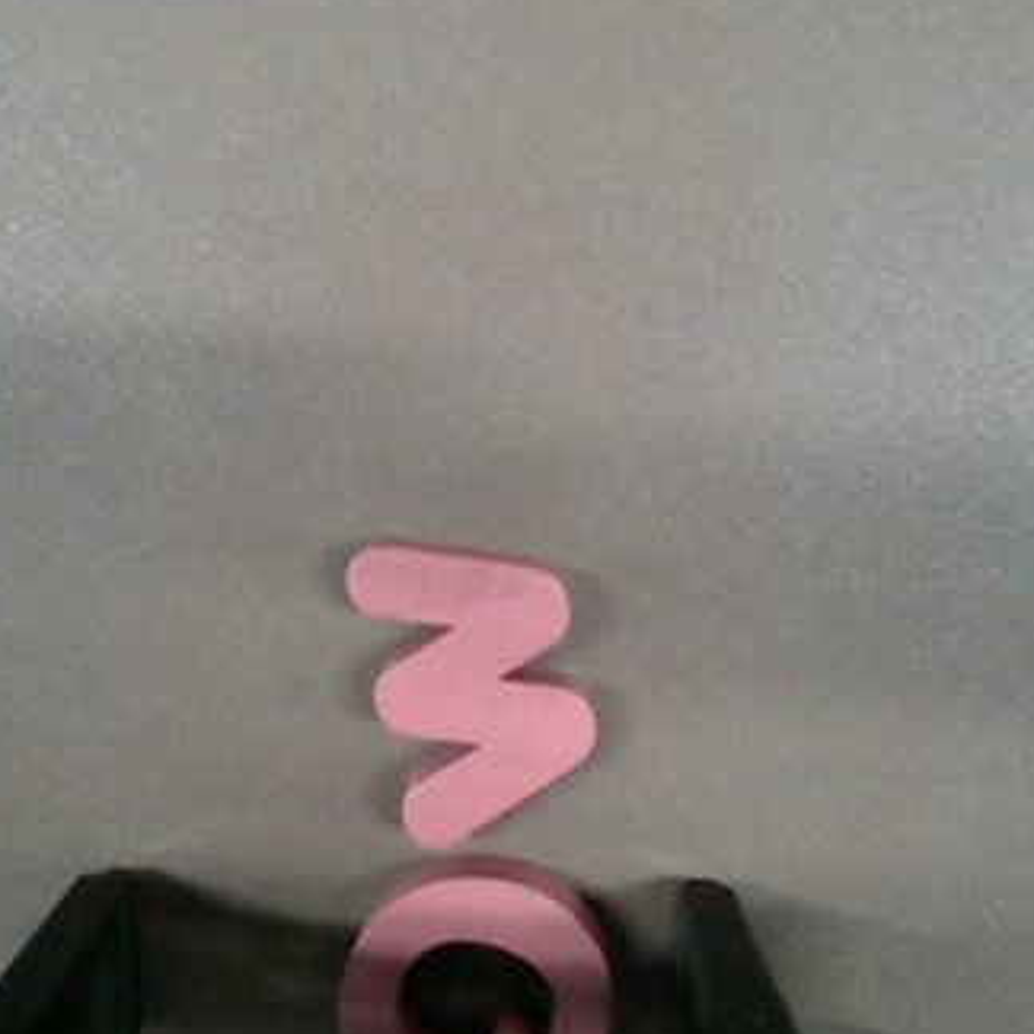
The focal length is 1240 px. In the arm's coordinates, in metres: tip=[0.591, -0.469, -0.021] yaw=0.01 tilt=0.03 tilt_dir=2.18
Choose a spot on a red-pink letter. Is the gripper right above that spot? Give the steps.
Red-pink letter: pixel (524, 732)
Where the gripper would land: (404, 972)
Gap right in the image ≈ 0.016 m
Gap up in the image ≈ 0.038 m
Image right, in the arm's axes = (cos(yaw), sin(yaw)) = (cos(0.01), sin(0.01)) = (1.000, 0.010)
Image up, in the arm's axes = (-sin(yaw), cos(yaw)) = (-0.010, 1.000)
Move = gap right × image right + gap up × image up = 0.016 × (1.000, 0.010) + 0.038 × (-0.010, 1.000) = (0.016, 0.038) m
New position = tip + move = (0.591, -0.469) + (0.016, 0.038) = (0.607, -0.431) m
Distance to move = √(0.016² + 0.038²) = 0.041 m
Lined up (within 0.02 m)? 0.041 ≥ 0.02, so no
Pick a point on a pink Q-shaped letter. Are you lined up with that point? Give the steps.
Pink Q-shaped letter: pixel (496, 904)
Where the gripper would land: (404, 972)
Gap right in the image ≈ 0.013 m
Gap up in the image ≈ 0.018 m
Image right, in the arm's axes = (cos(yaw), sin(yaw)) = (cos(0.01), sin(0.01)) = (1.000, 0.010)
Image up, in the arm's axes = (-sin(yaw), cos(yaw)) = (-0.010, 1.000)
Move = gap right × image right + gap up × image up = 0.013 × (1.000, 0.010) + 0.018 × (-0.010, 1.000) = (0.013, 0.018) m
New position = tip + move = (0.591, -0.469) + (0.013, 0.018) = (0.604, -0.451) m
Distance to move = √(0.013² + 0.018²) = 0.022 m
Lined up (within 0.02 m)? 0.022 ≥ 0.02, so no
